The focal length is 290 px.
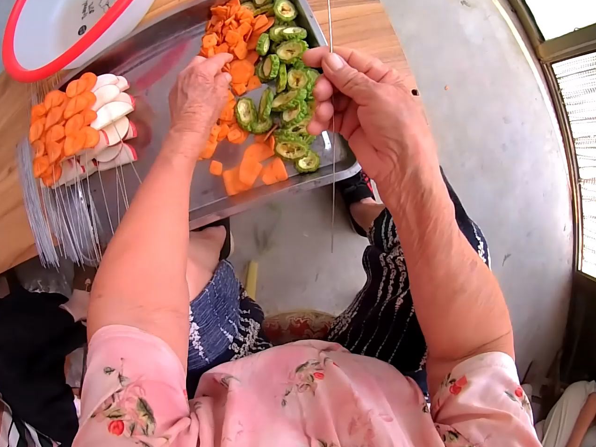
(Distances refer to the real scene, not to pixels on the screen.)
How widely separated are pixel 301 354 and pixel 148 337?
18.7 centimetres

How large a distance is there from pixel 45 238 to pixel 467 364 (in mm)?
705

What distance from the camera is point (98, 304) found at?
0.18 meters

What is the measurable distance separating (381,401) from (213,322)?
20.8 centimetres

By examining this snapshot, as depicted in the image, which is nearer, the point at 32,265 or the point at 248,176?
the point at 248,176

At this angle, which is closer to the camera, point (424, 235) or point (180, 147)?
point (424, 235)

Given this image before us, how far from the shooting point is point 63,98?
0.30 m

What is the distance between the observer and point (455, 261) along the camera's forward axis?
0.677 feet

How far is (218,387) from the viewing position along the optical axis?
10.39 inches

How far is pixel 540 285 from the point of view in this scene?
0.74 metres

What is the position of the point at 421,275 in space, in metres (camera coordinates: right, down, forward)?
(0.106, 0.043, 0.225)

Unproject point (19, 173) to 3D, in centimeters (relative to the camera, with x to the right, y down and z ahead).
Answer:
(-58.5, -11.8, 38.7)

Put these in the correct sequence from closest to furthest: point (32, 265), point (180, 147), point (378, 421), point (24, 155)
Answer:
1. point (378, 421)
2. point (180, 147)
3. point (24, 155)
4. point (32, 265)

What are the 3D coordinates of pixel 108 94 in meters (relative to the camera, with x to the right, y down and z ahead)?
(-0.274, -0.196, 0.327)

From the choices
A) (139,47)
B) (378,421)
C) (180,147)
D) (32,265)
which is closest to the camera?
(378,421)

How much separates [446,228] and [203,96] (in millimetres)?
270

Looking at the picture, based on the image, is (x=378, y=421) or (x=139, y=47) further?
(x=139, y=47)

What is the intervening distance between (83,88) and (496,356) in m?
0.61

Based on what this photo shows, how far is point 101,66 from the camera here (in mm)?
341

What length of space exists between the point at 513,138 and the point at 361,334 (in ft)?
2.57

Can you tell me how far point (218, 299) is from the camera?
13.31 inches

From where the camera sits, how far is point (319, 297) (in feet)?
2.50

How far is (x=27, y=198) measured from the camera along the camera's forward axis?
0.40 metres
